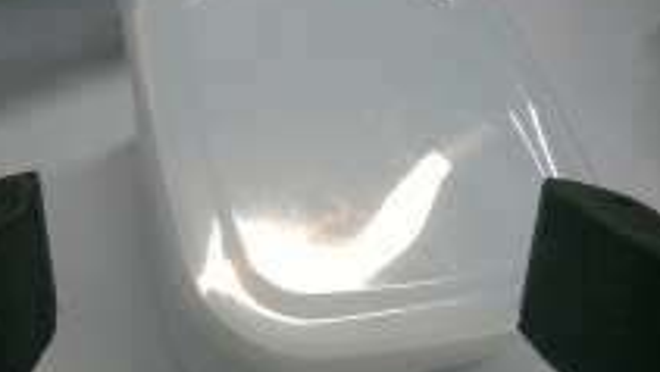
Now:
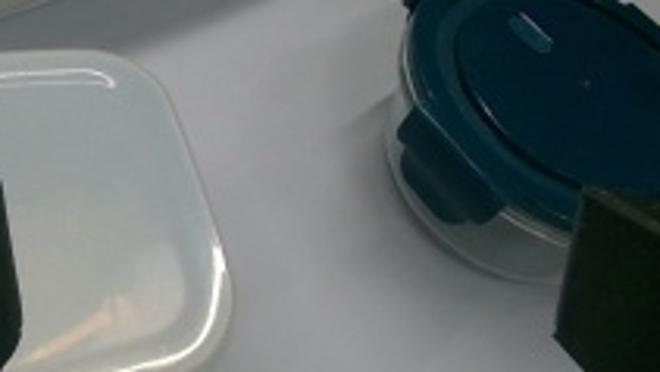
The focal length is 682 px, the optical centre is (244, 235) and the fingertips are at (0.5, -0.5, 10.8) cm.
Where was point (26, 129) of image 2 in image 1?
[354, 28]
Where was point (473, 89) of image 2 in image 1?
out of view
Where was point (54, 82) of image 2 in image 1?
out of view
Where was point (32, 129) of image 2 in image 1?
[360, 28]
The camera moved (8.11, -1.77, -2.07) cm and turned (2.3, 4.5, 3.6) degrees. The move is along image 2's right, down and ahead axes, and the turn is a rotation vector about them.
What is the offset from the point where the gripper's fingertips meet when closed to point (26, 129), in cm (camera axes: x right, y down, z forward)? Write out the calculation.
Same point in image 1: (354, 28)
Lens distortion: small
With the camera's turn undone = (354, 28) rotated by (-2.3, -4.5, -3.6) degrees = (287, 55)
Disparity in x = 287 − 26 = 261 px
Pixels from centre = 287 − 244 = 43 px
Depth = (focal length × move right − pixels from centre × move ahead) / disparity = (682 × 8.11 − 43 × (-2.07)) / 261 = (5531.02 − (-89.01)) / 261 = 5620.03 / 261 = 21.5 cm
Right of the camera = (x − centre x) × depth / focal length = (26 − 244) × 21.5 / 682 = -6.9 cm
Down from the camera = (y − centre y) × depth / focal length = (129 − 235) × 21.5 / 682 = -3.3 cm
From the fingertips = (right, down, depth) − fingertips = (-6.9, -3.3, 21.5) − (0.5, -0.5, 10.8) = (-7.4, -2.8, 10.7) cm
Between the fingers? no
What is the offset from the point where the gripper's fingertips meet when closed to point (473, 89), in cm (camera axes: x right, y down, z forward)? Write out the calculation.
Same point in image 1: out of view, so can't triangulate
Estimated depth ≈ 25.9 cm
Right of the camera = (x − centre x) × depth / focal length = (473 − 244) × 25.9 / 682 = 8.7 cm
Down from the camera = (y − centre y) × depth / focal length = (89 − 235) × 25.9 / 682 = -5.5 cm
From the fingertips = (right, down, depth) − fingertips = (8.7, -5.5, 25.9) − (0.5, -0.5, 10.8) = (8.2, -5.0, 15.1) cm
Between the fingers? no
